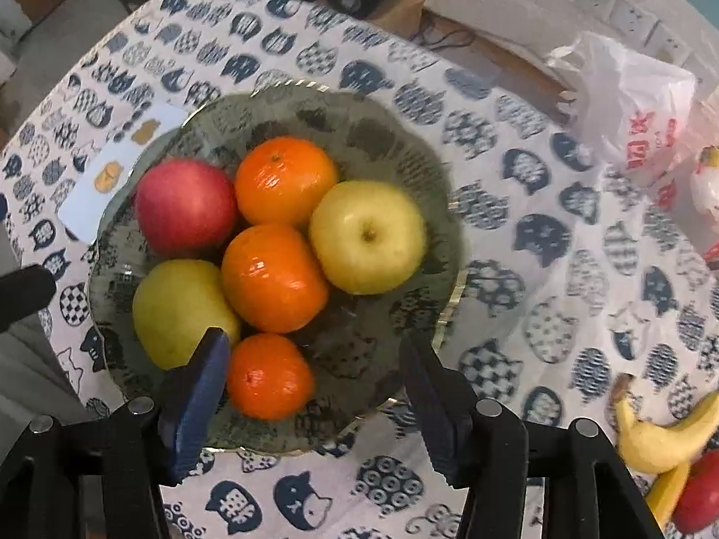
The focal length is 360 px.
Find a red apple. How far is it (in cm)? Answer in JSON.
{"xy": [185, 199], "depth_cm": 21.0}
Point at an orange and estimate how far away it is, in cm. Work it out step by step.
Location: (275, 285)
Endpoints: (246, 229), (296, 329)
Span in pixels = √((296 - 246)² + (329 - 229)²) = 112 px
Real span ≈ 6.1 cm
Distance = focal length × real span / span in pixels = 360 × 6.1 / 112 = 19.6 cm
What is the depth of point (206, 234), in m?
0.220
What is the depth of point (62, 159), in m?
0.329
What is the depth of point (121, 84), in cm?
34.8
